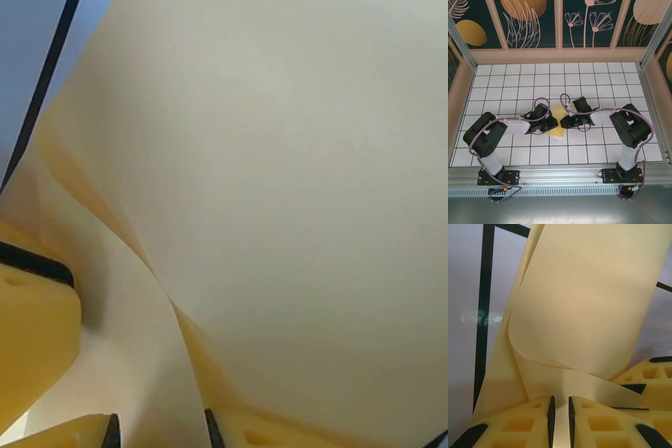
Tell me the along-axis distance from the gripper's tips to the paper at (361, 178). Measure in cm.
0.9 cm
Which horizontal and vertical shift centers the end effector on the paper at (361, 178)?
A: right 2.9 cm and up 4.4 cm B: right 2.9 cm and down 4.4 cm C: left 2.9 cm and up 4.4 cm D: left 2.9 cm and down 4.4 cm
A: right 2.9 cm and up 4.4 cm
